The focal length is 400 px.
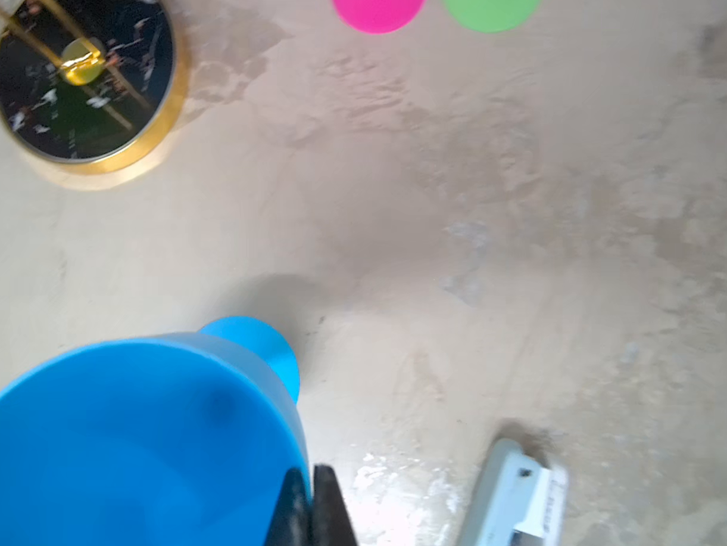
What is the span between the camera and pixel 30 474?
0.092 metres

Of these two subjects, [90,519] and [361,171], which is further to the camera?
[361,171]

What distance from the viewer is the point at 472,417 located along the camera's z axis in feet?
0.943

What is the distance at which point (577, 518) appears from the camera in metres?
0.284

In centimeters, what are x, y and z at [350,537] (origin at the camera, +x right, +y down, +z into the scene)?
(-0.3, 4.4, 7.3)

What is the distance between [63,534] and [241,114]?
274mm

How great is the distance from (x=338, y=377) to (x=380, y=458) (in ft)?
0.191

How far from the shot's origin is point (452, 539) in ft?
0.913

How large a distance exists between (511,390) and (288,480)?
0.236 m

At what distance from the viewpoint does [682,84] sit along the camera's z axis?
12.52 inches

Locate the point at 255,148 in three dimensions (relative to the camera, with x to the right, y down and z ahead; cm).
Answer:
(-8.4, -9.0, 30.0)

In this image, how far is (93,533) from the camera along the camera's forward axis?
10.4 centimetres

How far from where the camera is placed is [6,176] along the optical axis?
0.289 metres

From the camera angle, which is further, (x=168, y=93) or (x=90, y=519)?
(x=168, y=93)

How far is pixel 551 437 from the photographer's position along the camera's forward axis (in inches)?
11.36

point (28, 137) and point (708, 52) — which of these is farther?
point (708, 52)

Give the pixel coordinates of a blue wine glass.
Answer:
(114, 472)

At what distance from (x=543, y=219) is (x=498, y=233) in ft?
0.106
